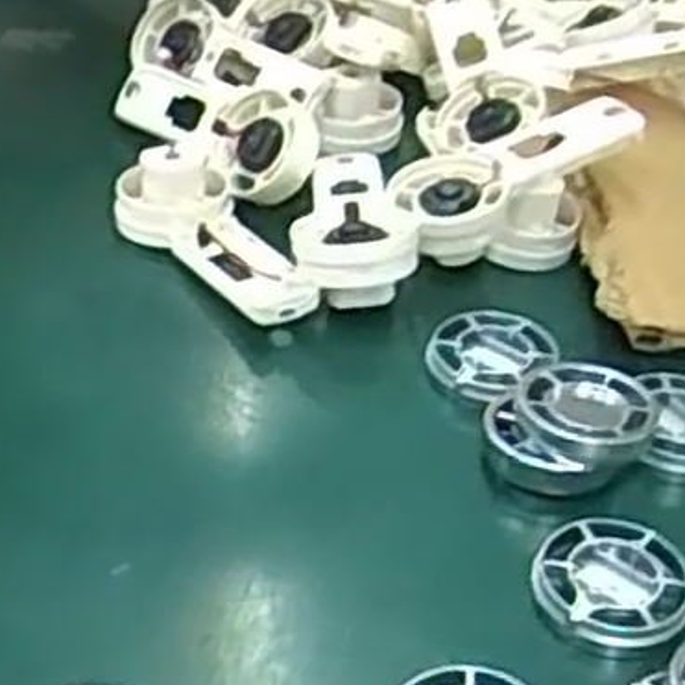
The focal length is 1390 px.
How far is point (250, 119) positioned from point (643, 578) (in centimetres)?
23.8

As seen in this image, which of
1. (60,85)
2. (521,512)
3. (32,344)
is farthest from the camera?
(60,85)

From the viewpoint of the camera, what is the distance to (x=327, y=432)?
0.411m

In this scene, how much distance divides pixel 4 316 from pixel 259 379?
0.292 feet

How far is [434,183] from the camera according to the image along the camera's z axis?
1.545ft

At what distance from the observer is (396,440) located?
0.409 meters

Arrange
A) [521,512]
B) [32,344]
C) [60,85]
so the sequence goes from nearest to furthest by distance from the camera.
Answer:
[521,512]
[32,344]
[60,85]

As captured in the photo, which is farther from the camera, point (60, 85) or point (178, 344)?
point (60, 85)

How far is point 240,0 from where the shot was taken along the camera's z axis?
1.902 feet

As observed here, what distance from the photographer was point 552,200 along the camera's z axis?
1.572 ft

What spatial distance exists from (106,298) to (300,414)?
0.276 feet

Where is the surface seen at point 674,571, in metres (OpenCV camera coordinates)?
(0.085, 0.059, 0.356)

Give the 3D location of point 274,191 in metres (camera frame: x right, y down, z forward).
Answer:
(-0.024, -0.054, 0.492)

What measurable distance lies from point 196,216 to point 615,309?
0.144m

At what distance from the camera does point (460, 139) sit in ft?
1.676

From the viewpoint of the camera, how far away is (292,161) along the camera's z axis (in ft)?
1.626

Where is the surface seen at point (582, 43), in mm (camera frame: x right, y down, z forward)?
(93, -116, 539)

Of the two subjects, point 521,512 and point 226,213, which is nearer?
point 521,512

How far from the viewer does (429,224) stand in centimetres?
45.5

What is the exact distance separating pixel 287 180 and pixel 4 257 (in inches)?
4.00

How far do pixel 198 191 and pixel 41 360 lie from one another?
8.7 cm

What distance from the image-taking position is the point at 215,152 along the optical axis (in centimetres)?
50.9
